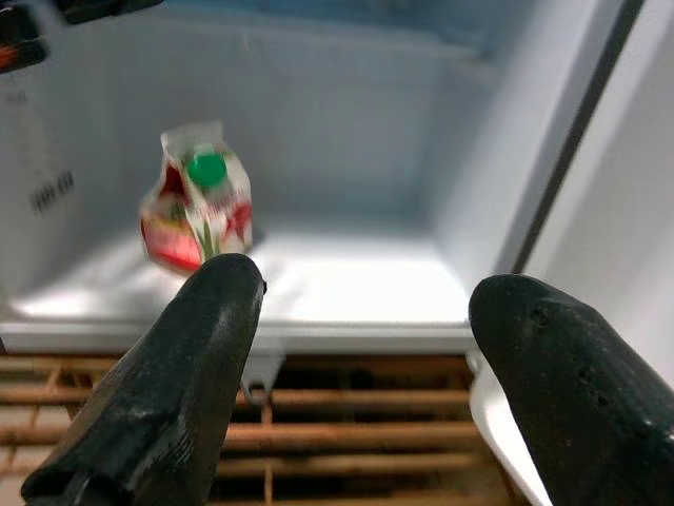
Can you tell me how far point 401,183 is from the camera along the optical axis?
475 mm

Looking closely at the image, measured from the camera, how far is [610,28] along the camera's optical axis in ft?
0.746

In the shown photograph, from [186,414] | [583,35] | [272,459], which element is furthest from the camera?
[272,459]

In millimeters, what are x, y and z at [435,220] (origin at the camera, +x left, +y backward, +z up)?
(-96, -422, 26)

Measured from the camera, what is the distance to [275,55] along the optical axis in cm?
37.5

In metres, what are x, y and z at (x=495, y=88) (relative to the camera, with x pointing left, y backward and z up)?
(-0.119, -0.321, 0.120)

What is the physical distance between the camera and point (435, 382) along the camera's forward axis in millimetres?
351

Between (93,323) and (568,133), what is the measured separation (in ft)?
1.128

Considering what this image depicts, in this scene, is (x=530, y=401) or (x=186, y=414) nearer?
(x=186, y=414)

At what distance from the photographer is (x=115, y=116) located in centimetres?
39.2

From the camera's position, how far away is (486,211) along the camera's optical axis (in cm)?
33.4

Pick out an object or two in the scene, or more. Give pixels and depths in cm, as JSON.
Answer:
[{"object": "carton", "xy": [197, 200], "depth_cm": 32.2}]

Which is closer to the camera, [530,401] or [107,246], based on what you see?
[530,401]

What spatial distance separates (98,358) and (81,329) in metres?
0.031

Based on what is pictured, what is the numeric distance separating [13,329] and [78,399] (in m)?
0.067

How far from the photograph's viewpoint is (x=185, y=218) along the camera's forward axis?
328 mm

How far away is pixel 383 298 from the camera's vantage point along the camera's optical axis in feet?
1.178

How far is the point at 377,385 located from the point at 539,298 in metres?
0.289
